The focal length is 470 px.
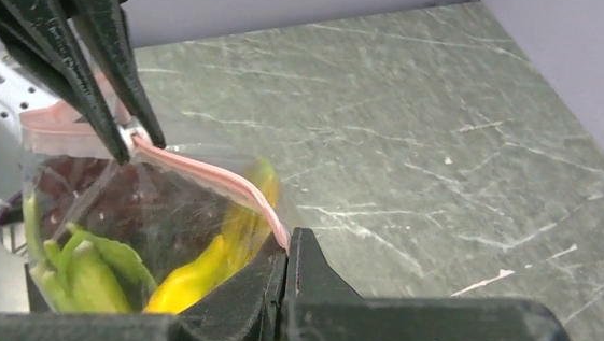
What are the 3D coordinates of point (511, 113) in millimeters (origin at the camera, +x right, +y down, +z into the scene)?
(342, -93, 753)

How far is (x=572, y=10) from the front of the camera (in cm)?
74.6

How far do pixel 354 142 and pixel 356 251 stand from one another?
0.17 meters

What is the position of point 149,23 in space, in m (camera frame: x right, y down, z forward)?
(-0.235, -0.226, 0.724)

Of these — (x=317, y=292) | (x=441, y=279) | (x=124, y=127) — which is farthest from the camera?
(x=441, y=279)

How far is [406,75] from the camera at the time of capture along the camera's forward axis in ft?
2.52

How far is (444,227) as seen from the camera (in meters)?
0.62

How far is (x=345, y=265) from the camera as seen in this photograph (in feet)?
1.88

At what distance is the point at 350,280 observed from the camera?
0.56 m

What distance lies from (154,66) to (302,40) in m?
0.24

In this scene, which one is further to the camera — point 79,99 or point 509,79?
point 509,79

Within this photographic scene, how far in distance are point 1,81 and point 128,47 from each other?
1.015 feet

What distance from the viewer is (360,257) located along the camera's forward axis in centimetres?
58.0

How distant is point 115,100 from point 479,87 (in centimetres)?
70.0

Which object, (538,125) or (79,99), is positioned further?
(538,125)

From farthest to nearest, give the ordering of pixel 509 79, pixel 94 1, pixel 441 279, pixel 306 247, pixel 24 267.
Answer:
1. pixel 509 79
2. pixel 441 279
3. pixel 24 267
4. pixel 94 1
5. pixel 306 247

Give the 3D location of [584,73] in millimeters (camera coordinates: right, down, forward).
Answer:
(459, -158, 748)

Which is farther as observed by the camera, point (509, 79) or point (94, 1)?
point (509, 79)

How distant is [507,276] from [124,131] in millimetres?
543

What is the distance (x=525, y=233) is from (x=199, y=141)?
46.6 centimetres

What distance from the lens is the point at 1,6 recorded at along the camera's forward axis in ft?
0.57

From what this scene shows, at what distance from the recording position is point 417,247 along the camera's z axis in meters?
0.60

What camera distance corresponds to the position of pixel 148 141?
0.19 meters
